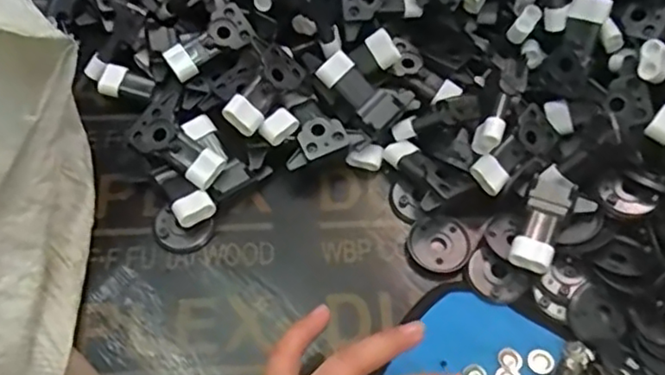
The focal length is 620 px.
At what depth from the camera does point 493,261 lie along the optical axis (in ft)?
1.369

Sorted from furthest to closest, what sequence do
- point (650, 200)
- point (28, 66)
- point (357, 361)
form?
point (650, 200) → point (28, 66) → point (357, 361)

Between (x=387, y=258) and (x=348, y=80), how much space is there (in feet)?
0.423

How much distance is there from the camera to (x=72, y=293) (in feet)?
1.287

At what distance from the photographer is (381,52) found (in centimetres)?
44.6

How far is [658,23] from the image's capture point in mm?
409

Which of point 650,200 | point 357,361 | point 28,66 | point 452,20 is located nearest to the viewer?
point 357,361

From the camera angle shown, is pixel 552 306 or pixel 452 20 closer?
pixel 552 306

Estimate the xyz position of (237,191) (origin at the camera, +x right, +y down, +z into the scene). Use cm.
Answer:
(-6.7, 0.3, 44.1)

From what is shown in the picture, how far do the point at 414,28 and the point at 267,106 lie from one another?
0.459 feet

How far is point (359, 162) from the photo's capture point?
0.457m

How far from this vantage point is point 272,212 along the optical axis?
0.443 metres

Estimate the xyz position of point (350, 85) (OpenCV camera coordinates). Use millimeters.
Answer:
(13, -73, 445)

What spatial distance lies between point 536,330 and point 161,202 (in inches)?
10.48

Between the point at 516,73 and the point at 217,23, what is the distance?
0.218 meters

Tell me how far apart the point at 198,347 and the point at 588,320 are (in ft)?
0.806

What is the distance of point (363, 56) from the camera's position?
45.5 cm

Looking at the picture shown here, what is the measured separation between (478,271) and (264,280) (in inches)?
5.61

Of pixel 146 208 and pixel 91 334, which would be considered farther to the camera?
pixel 146 208

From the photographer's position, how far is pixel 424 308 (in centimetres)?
40.3

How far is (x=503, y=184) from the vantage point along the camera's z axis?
42.0cm

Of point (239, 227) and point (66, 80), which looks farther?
point (239, 227)

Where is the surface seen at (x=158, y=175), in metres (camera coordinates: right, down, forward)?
(-0.122, -0.008, 0.434)
